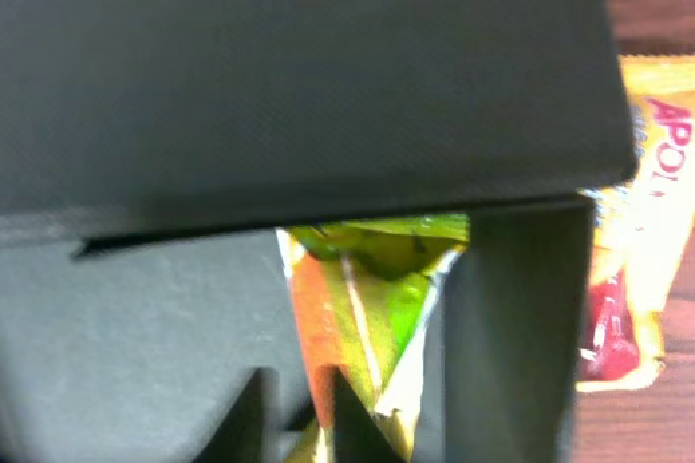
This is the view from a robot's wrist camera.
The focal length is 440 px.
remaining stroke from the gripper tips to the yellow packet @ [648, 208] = 3.9 centimetres.
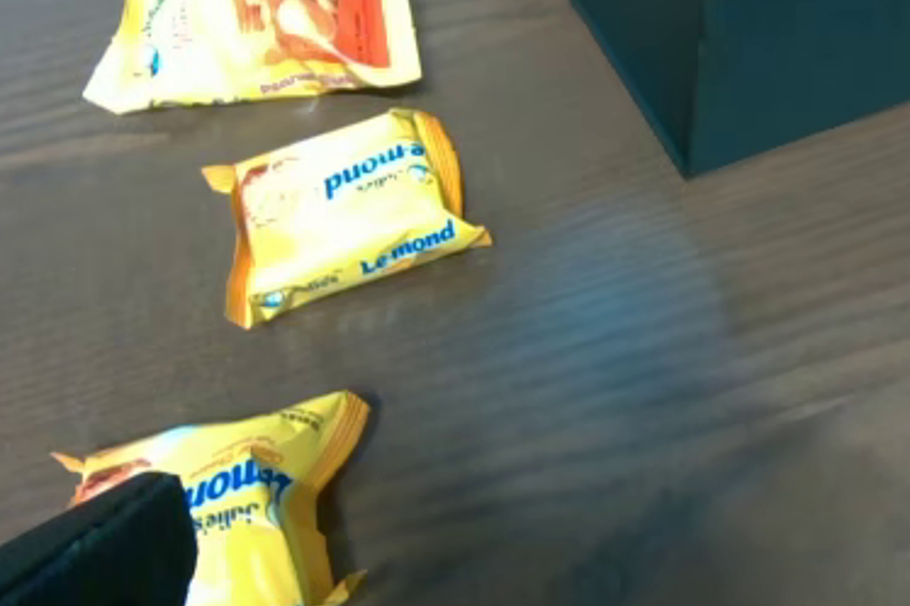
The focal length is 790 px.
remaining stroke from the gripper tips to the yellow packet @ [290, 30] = 21.4 centimetres.
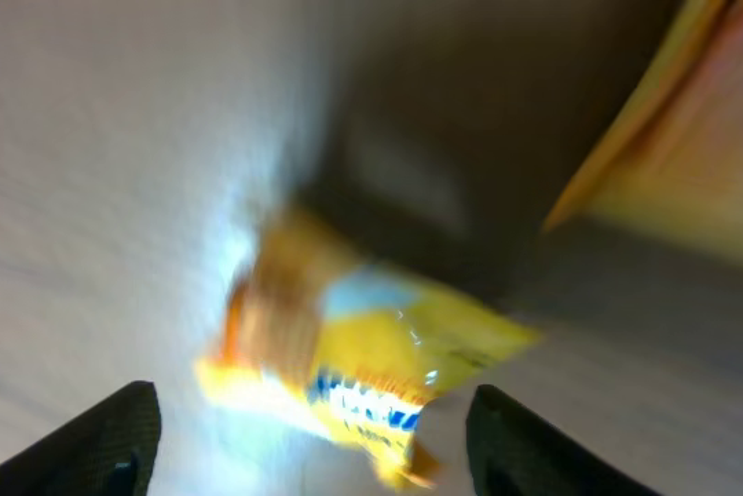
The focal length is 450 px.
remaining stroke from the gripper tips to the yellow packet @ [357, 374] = 1.5 centimetres.
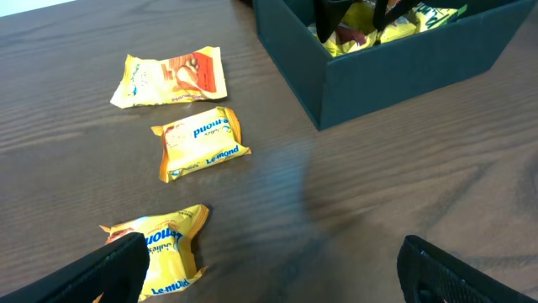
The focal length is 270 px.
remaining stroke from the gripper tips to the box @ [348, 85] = 15.5 centimetres.
